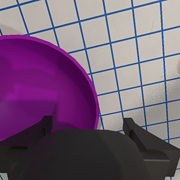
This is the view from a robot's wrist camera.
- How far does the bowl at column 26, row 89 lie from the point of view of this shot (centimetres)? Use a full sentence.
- The camera depth at the bowl at column 26, row 89 is 15.9 cm.
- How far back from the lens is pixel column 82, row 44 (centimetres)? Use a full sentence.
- By my estimate, pixel column 82, row 44 is 14.7 cm from the camera.
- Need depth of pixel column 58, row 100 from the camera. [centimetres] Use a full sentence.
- Pixel column 58, row 100 has a depth from the camera of 16.3 cm.
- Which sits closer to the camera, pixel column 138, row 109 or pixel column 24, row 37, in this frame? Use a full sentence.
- Of pixel column 138, row 109 and pixel column 24, row 37, the shallower in depth is pixel column 24, row 37.
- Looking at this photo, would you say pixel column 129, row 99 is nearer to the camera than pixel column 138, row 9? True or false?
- False.
